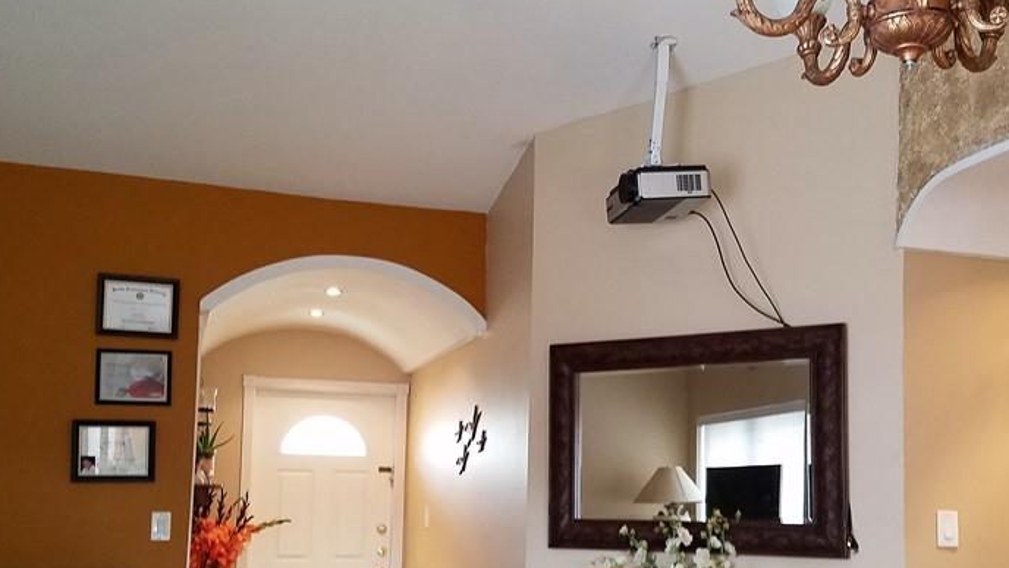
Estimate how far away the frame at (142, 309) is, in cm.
548.1
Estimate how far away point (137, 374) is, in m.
5.435
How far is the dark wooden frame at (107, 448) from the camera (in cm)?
539.0
